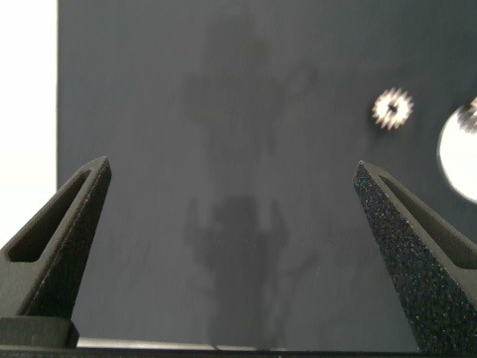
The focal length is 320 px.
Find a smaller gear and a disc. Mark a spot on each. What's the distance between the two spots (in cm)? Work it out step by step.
Smaller gear: pixel (392, 105), depth: about 38.8 cm
Disc: pixel (464, 158), depth: about 39.2 cm
Difference in the image plane: about 11.2 cm
Depth difference = 39.2 - 38.8 = 0.4 cm
Distance = sqrt(difference in the image plane^2 + depth difference^2) = sqrt(11.2^2 + 0.4^2) = 11.2 cm
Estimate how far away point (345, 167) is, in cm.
41.4
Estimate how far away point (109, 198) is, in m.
0.447
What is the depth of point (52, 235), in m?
0.091
